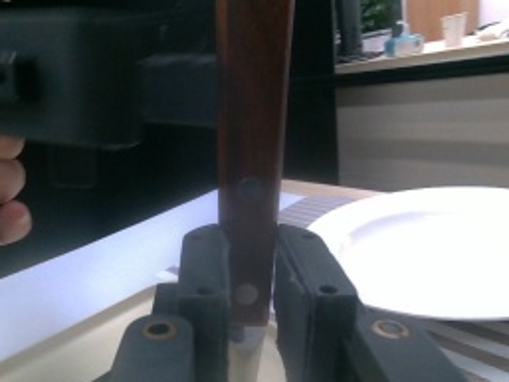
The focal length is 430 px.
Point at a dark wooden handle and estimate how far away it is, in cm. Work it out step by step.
Pixel: (252, 18)
Edges: (218, 161), (282, 161)
Apparent span = 282 - 218 = 64 px
Real span ≈ 1.2 cm
Distance = focal length * real span / apparent span = 430 * 1.2 / 64 = 8.1 cm
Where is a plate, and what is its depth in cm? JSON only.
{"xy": [468, 254], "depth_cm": 34.1}
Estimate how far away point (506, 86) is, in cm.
125.1
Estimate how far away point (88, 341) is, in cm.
34.9
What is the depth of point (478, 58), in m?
1.07
